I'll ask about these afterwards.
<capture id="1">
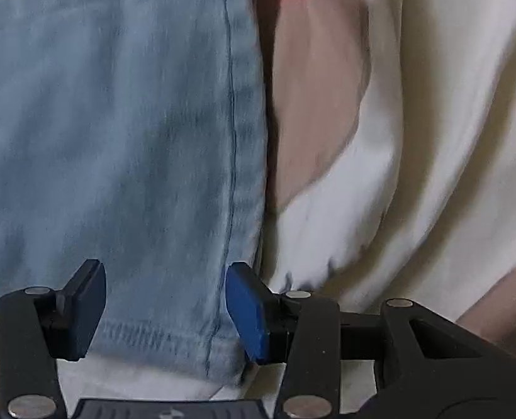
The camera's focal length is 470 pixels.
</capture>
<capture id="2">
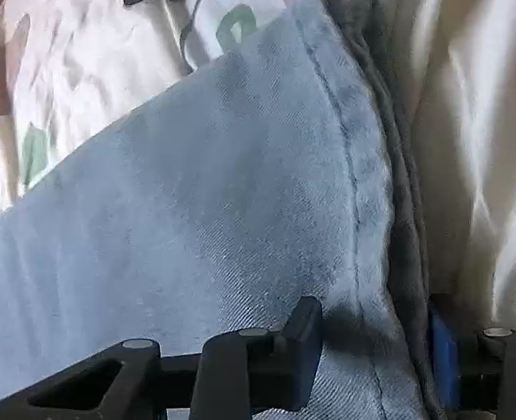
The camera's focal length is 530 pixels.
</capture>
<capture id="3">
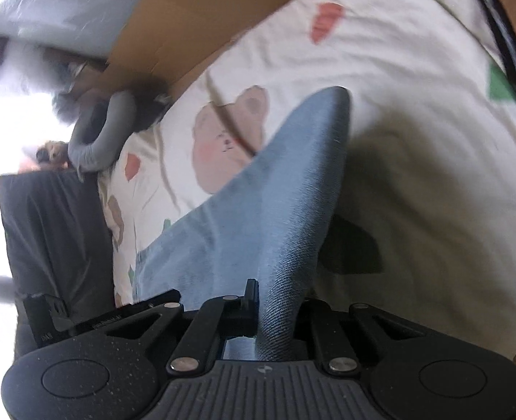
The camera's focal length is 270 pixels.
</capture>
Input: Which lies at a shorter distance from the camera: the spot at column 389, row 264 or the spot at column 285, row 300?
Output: spot at column 285, row 300
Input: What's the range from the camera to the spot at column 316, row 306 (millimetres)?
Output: 91
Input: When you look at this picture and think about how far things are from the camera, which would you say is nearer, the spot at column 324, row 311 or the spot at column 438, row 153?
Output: spot at column 324, row 311
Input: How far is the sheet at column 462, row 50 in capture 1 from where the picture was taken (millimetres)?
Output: 160
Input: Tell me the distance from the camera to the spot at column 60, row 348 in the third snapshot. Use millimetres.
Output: 51
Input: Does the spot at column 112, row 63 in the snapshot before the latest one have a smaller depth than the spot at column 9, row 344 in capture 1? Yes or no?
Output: No
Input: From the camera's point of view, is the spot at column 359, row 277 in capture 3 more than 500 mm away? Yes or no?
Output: No
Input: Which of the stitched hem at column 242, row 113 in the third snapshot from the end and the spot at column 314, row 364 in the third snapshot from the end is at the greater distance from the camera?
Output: stitched hem at column 242, row 113 in the third snapshot from the end
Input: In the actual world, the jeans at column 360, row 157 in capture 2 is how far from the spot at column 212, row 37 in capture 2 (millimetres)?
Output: 124
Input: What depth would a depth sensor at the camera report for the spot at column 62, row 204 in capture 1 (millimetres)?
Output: 253
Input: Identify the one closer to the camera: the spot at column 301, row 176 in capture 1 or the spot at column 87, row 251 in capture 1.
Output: spot at column 301, row 176 in capture 1
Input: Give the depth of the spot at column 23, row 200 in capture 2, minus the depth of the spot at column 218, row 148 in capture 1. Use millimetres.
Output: 172
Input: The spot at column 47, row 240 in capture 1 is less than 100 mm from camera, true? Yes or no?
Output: No
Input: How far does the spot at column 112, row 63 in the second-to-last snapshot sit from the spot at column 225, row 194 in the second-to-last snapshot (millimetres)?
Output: 167
